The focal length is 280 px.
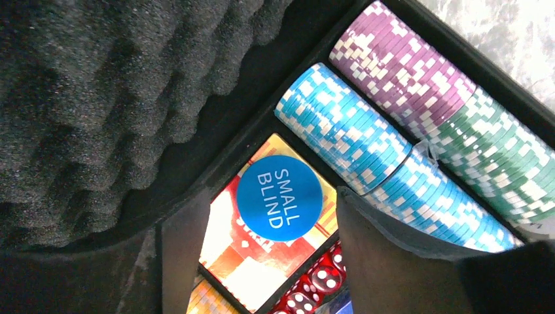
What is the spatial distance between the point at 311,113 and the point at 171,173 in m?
0.085

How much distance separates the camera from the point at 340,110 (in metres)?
0.144

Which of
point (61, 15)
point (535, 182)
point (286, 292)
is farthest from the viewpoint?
point (286, 292)

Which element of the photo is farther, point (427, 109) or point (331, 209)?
point (331, 209)

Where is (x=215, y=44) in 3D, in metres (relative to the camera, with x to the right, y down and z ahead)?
(-0.029, -0.049, 0.124)

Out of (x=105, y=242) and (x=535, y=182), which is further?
(x=535, y=182)

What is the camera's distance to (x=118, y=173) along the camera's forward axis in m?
0.134

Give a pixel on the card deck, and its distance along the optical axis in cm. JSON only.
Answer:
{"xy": [258, 278], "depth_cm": 17.1}

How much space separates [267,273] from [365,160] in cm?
9.0

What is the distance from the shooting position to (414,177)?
0.461 feet

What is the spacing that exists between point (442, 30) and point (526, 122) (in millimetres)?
65

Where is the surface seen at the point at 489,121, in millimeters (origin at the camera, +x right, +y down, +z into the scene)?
(99, -16, 135)

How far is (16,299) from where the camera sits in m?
0.046

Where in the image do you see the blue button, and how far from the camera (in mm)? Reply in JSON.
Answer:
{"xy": [279, 197], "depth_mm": 164}

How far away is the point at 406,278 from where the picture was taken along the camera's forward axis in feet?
0.205

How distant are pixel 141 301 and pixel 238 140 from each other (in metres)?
0.094

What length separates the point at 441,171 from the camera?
0.149 m

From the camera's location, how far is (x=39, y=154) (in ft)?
0.303

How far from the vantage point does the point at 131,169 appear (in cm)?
14.5
